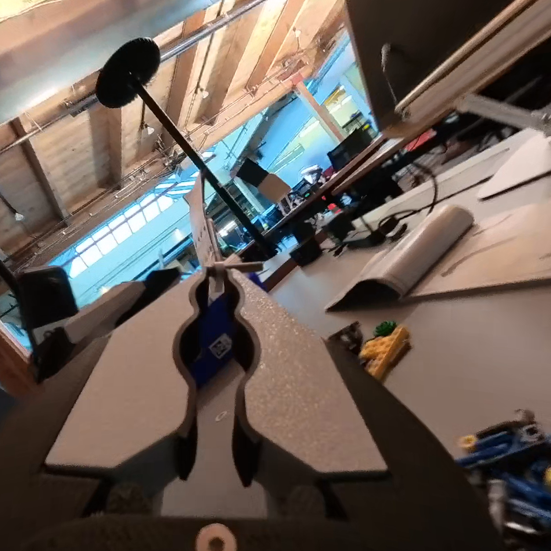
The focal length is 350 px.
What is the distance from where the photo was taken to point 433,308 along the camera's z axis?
336 millimetres

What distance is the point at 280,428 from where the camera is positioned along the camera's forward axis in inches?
2.75

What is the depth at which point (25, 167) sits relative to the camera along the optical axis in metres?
4.14

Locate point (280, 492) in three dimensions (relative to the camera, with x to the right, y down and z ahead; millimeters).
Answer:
(0, 46, 71)

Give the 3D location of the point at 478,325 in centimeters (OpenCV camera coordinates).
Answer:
(13.8, 3.8, 27.5)

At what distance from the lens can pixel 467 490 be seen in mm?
65

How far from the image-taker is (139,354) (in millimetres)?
83

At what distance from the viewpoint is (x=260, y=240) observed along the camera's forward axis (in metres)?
1.98

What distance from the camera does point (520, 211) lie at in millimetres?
382

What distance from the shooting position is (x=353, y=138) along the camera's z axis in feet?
12.36

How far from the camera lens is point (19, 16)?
2.14m

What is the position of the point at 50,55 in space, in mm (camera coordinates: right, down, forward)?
(-1491, -1427, 2212)
